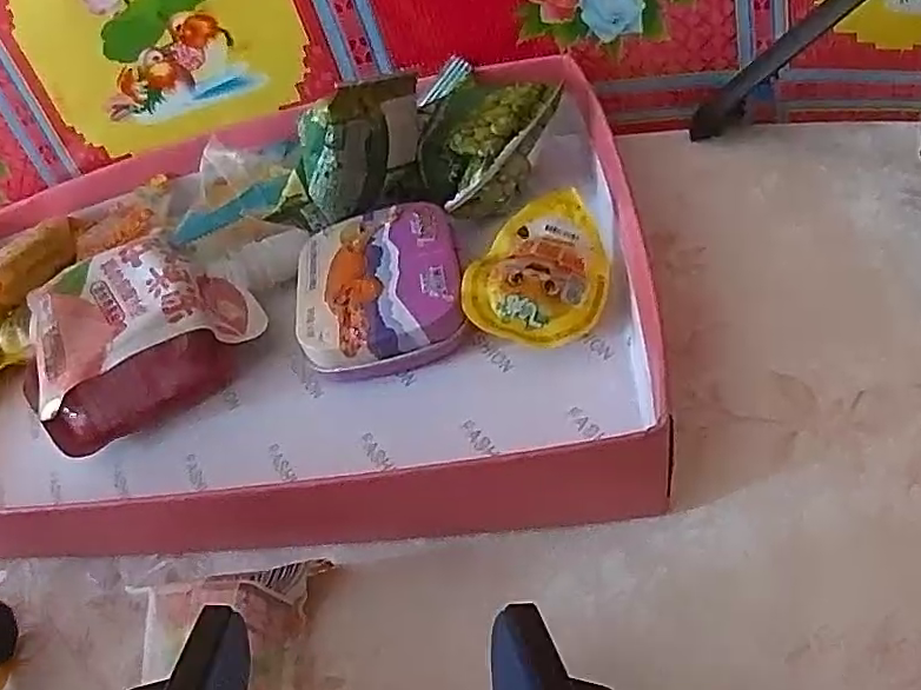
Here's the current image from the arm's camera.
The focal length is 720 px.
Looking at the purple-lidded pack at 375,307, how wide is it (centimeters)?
roughly 4.6 cm

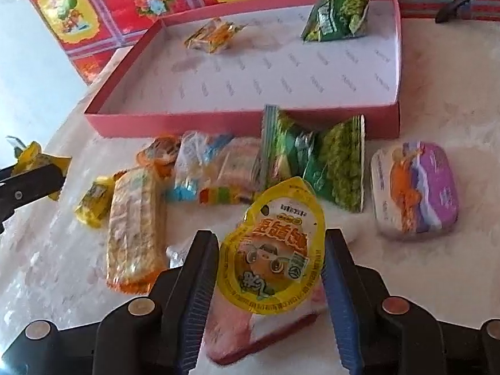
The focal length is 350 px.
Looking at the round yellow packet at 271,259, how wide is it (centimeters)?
roughly 4.6 cm

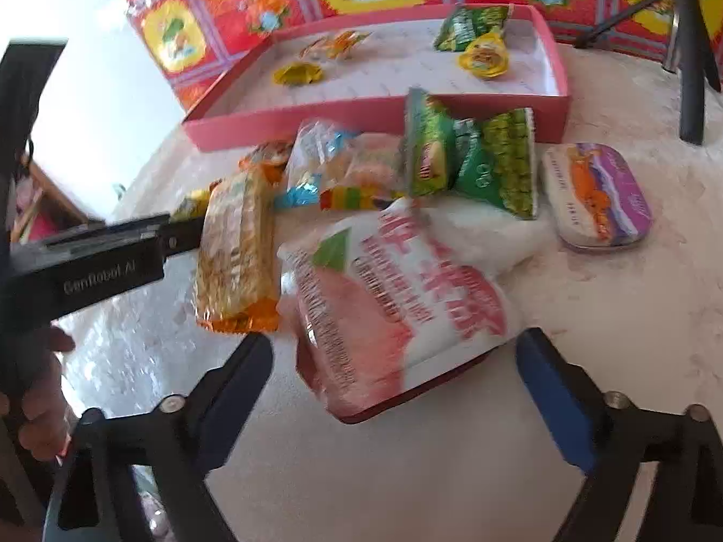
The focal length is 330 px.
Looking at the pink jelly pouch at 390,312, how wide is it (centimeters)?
roughly 6.4 cm

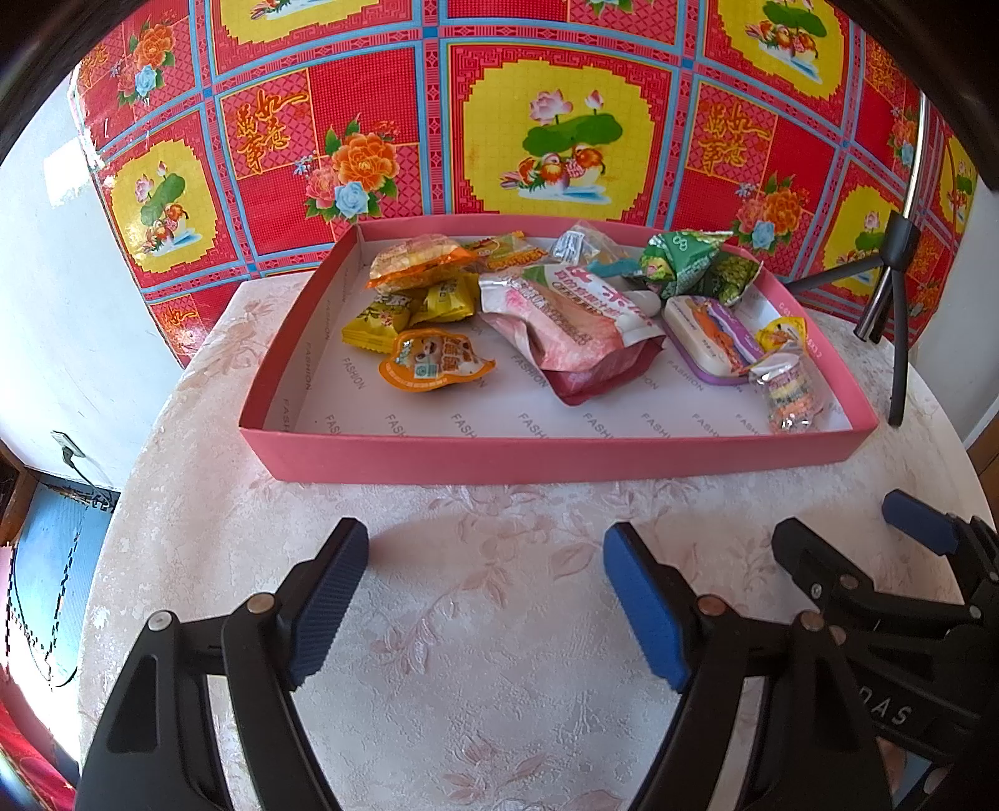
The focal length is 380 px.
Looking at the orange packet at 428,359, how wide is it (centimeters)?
roughly 3.9 cm

